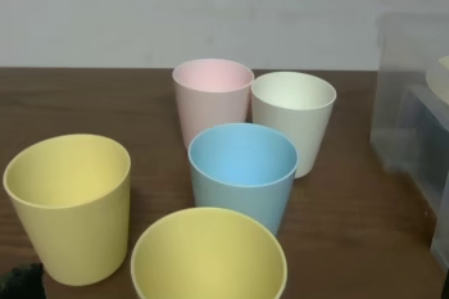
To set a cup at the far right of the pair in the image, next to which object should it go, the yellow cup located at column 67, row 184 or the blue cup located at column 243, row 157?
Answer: The blue cup.
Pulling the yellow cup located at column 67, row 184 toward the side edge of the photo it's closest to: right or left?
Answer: Left.
